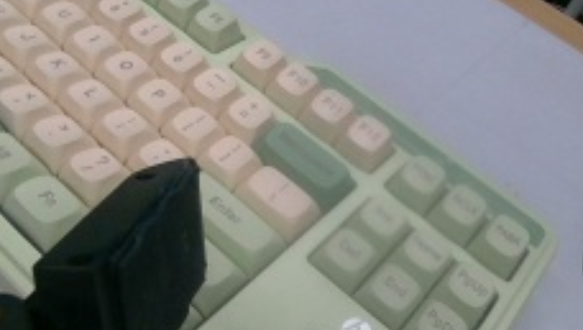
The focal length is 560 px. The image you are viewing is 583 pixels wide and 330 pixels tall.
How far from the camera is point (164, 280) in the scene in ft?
0.27

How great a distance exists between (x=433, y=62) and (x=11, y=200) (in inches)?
9.60

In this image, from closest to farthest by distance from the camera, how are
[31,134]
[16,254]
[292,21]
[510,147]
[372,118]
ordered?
1. [16,254]
2. [31,134]
3. [372,118]
4. [510,147]
5. [292,21]

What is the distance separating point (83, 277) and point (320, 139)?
159 mm

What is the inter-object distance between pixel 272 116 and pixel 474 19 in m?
0.23

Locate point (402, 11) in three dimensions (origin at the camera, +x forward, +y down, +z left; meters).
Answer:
(0.367, -0.102, -0.075)

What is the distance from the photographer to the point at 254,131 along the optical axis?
0.21 m

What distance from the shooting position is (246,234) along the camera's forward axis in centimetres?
18.1

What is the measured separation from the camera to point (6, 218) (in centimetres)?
18.1

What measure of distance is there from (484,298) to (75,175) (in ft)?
0.46

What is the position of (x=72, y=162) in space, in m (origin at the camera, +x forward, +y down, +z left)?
(0.187, -0.001, 0.069)

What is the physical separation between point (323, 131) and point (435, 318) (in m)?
0.09

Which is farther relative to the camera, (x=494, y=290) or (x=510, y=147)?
(x=510, y=147)

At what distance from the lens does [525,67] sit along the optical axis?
1.171 ft

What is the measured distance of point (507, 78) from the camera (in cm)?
34.4

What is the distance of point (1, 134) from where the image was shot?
0.19 metres

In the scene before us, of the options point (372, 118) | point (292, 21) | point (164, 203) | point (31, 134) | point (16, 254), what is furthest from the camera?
point (292, 21)

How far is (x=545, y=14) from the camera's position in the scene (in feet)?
1.50

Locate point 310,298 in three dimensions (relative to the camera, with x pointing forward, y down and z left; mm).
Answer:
(178, 43, -7)

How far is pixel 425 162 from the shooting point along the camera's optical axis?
0.21m

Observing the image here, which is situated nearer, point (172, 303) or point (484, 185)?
point (172, 303)

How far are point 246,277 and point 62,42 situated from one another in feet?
0.41
